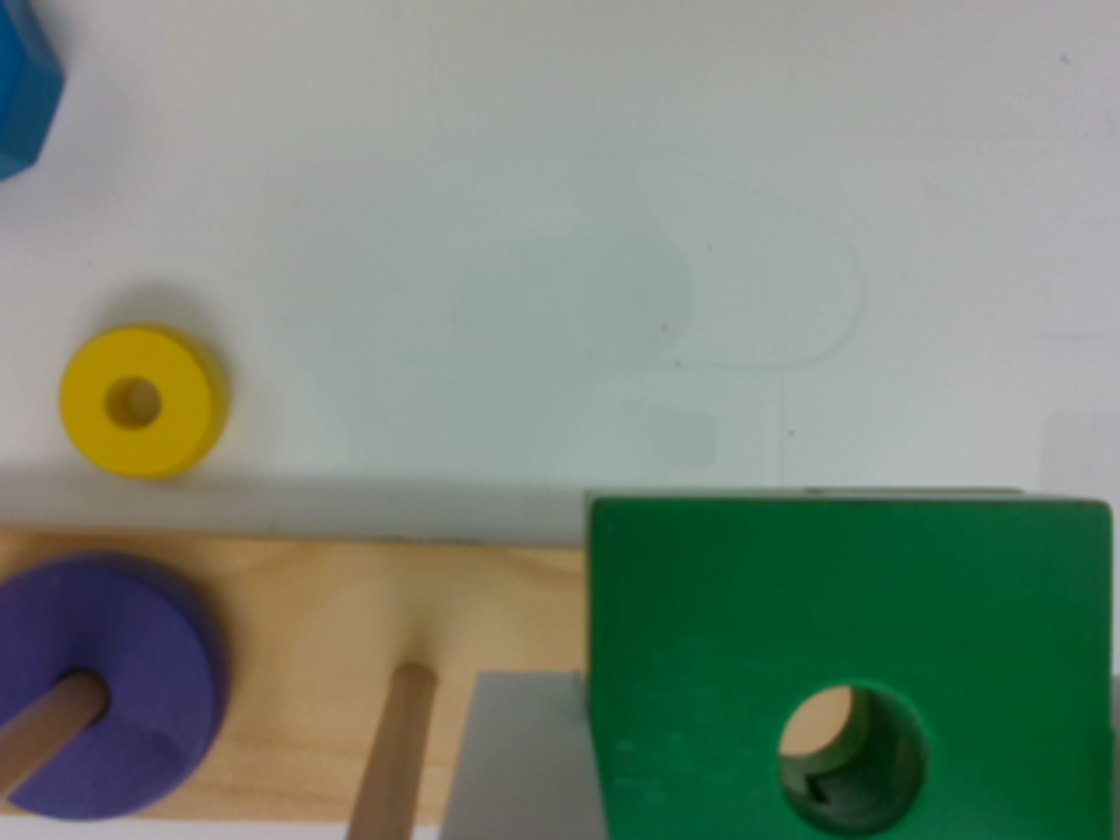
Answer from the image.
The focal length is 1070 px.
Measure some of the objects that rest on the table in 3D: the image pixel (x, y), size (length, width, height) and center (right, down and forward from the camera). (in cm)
1. yellow ring: [183, 421]; [4.5, 4.5, 1.8]; [-12.5, -0.5, 33.1] cm

